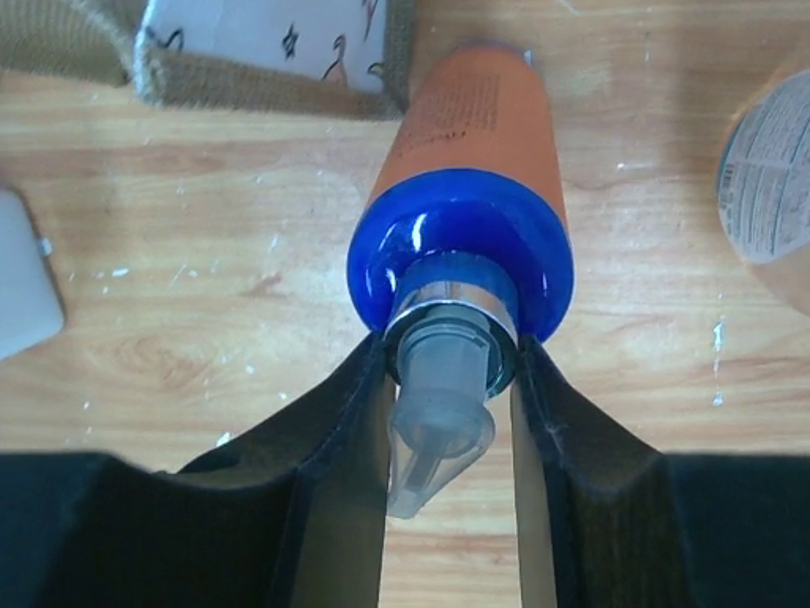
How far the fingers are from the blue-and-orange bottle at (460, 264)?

0.023 m

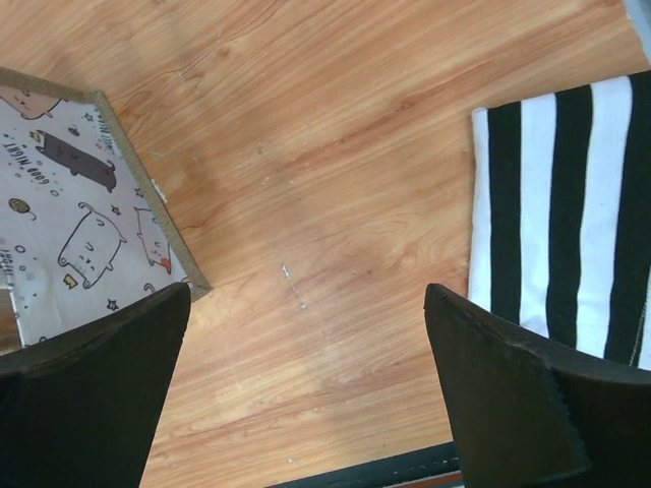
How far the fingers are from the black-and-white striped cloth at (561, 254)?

0.200 m

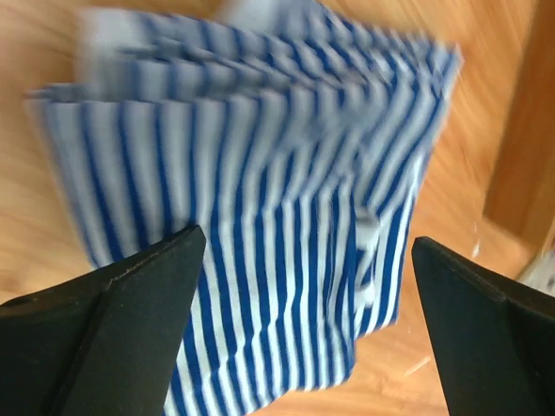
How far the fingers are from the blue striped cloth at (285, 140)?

0.040 m

